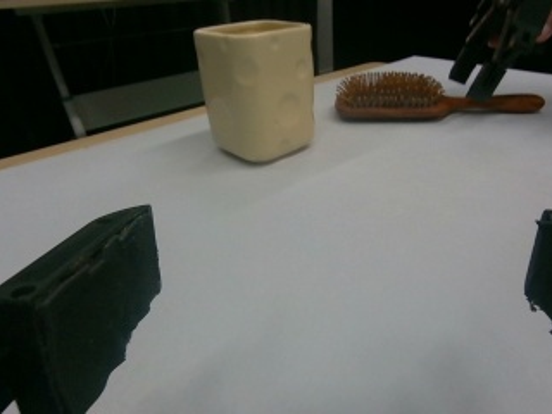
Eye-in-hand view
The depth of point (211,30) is 32.8 cm.
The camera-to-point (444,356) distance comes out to 16.2 cm.
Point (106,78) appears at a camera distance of 161.8 cm.
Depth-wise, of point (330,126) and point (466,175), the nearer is point (466,175).
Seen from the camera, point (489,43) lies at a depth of 40.7 cm.
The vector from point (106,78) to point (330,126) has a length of 149.7 cm.
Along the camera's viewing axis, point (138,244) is 8.5 cm out.
